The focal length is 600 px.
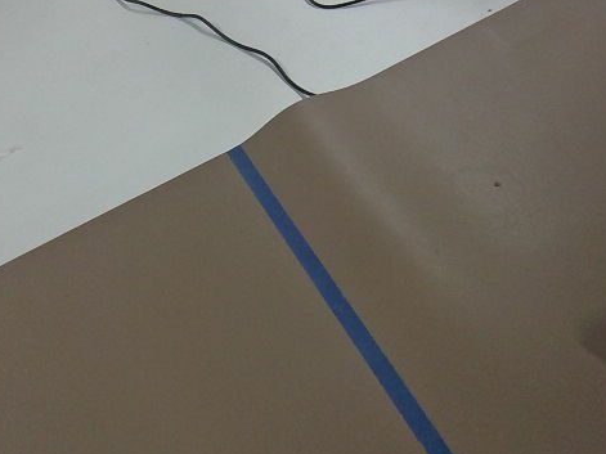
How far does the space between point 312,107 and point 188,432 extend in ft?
0.710

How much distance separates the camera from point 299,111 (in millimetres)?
398

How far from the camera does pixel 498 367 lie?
0.302 m

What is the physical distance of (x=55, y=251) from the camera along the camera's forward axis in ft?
1.195

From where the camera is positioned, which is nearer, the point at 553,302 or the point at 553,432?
the point at 553,432

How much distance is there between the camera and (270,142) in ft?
1.276

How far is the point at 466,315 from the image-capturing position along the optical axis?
0.317m

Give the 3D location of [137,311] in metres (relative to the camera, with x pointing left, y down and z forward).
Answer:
(0.093, 0.048, 0.339)

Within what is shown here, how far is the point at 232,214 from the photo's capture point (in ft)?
1.196

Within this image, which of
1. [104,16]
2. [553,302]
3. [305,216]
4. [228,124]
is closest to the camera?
[553,302]

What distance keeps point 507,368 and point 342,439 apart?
9.0cm

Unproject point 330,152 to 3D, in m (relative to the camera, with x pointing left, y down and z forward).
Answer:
(-0.017, -0.048, 0.380)

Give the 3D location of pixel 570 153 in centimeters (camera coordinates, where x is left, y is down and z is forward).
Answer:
(-16.3, -4.5, 36.1)

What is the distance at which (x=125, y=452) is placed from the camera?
0.990ft

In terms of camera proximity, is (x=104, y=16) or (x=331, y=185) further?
(x=104, y=16)

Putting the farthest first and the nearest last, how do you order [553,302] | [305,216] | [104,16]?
[104,16] > [305,216] > [553,302]

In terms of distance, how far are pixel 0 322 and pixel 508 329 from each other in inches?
11.08

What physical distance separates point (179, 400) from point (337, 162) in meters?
0.168

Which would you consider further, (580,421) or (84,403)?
(84,403)

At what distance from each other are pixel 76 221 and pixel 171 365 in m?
0.228

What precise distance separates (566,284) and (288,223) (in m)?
0.158

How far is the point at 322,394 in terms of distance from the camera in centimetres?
30.5

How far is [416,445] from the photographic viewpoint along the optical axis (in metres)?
0.288
